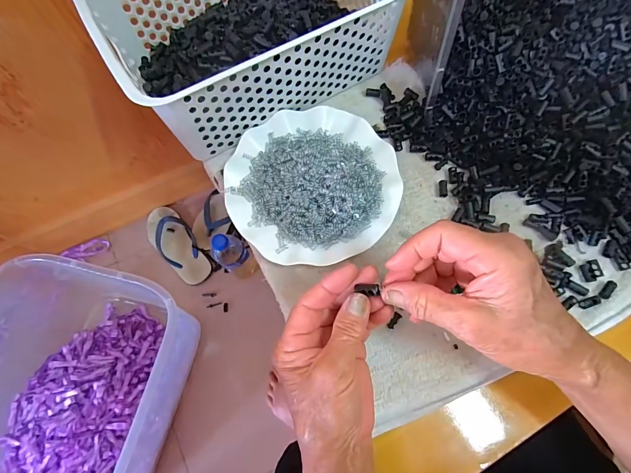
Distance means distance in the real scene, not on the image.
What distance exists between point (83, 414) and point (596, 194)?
2.958 feet

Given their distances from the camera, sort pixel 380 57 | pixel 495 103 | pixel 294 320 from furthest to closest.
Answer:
pixel 380 57 > pixel 495 103 > pixel 294 320

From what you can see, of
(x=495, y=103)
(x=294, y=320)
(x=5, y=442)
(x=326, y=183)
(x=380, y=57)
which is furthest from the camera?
(x=5, y=442)

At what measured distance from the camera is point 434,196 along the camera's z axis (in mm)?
376

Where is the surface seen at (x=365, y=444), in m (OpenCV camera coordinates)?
(0.037, 0.152, 0.244)

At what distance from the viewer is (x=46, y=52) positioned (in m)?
0.473

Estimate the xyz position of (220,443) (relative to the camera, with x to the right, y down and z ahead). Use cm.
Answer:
(-21.2, 46.3, 74.6)

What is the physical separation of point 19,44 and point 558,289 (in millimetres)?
727

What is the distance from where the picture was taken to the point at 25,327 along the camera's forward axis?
2.698 ft

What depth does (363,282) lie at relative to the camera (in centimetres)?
25.5

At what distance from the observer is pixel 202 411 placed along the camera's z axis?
0.755m

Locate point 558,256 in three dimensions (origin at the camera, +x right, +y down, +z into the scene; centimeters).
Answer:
(24.9, 2.0, 34.3)

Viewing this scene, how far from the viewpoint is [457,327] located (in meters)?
0.211

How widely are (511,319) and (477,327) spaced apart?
0.019 metres

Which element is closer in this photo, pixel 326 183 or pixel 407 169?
pixel 326 183

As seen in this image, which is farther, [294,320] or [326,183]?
[326,183]

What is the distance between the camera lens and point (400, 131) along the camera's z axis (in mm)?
393

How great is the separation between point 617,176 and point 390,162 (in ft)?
0.784

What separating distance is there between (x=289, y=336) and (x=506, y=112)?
327 millimetres

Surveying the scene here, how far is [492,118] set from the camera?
0.357 metres

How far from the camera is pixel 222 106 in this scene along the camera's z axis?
0.328 metres

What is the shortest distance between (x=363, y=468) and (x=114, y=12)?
0.508 m

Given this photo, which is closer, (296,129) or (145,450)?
(296,129)
